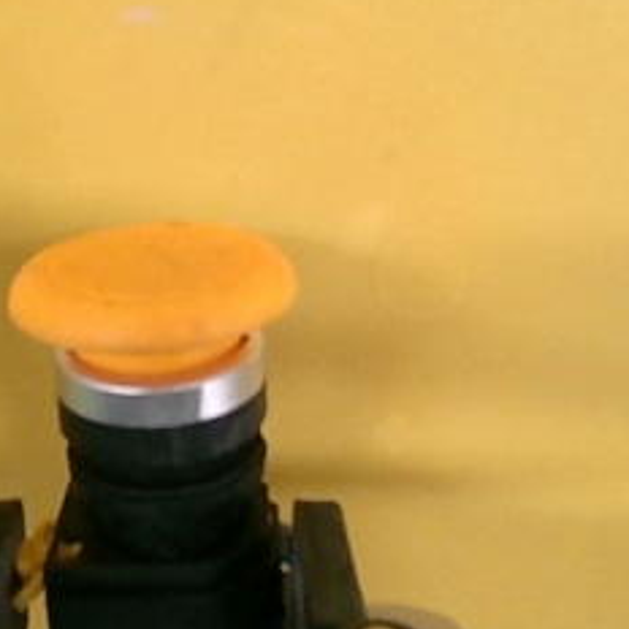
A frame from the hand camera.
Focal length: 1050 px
The span of the yellow-capped button at (150,302) from edge to edge is 3.9 centimetres.
The camera is separated from the yellow-capped button at (150,302) by 14.2 centimetres.
